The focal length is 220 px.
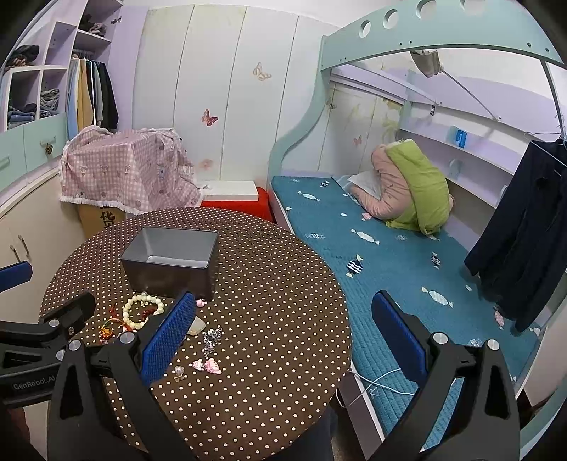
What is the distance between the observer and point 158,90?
1.14m

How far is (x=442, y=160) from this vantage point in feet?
4.08

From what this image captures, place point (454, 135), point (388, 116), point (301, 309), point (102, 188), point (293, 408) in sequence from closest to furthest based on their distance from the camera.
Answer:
point (293, 408)
point (301, 309)
point (102, 188)
point (454, 135)
point (388, 116)

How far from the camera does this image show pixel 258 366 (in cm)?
22.6

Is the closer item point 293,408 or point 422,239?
point 293,408

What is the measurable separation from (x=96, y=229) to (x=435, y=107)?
99.33 inches

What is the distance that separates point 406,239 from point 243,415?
1.24 m

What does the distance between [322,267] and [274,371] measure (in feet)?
0.74

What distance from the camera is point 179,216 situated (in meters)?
0.50

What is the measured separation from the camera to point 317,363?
237mm

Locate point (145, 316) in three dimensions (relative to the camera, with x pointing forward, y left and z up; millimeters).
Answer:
(248, 195, -122)

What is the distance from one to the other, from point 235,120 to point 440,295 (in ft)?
5.42

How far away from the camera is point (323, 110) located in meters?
1.51

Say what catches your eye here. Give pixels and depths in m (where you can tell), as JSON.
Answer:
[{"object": "dark coat", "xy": [524, 231]}, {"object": "teal cover", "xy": [389, 255], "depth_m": 0.970}]

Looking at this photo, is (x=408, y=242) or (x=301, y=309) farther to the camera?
(x=408, y=242)

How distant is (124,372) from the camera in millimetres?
44

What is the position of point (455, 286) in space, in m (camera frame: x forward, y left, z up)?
(0.792, -0.835, -0.271)

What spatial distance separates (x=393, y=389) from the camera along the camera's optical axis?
0.41 m
